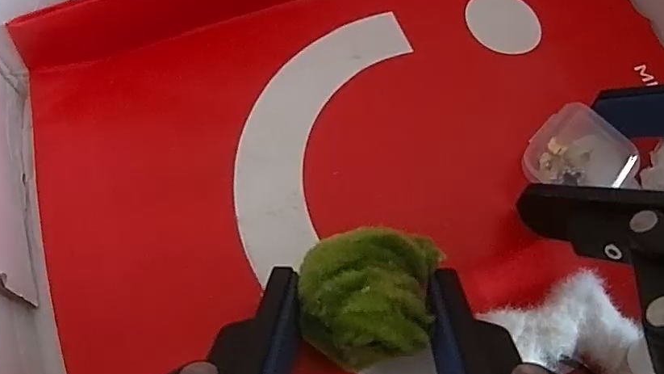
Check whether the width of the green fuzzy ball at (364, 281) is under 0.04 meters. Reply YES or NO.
YES
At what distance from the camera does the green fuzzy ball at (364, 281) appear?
around 10.5 centimeters
